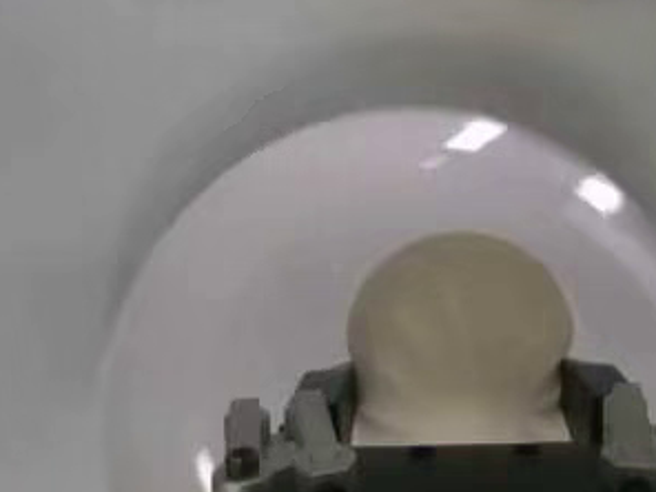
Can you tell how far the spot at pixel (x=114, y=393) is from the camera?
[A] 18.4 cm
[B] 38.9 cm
[B]
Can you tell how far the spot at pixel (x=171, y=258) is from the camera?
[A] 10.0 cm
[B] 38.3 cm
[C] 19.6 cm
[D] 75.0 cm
[B]
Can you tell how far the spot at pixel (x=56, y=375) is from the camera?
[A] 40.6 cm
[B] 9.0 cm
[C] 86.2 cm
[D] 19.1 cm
[A]
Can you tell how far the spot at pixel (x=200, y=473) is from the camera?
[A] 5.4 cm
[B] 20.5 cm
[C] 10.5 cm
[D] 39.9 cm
[D]
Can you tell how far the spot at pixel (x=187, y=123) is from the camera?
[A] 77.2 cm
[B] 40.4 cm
[B]
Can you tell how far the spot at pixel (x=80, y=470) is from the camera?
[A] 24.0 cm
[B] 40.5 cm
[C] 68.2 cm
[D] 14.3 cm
[B]
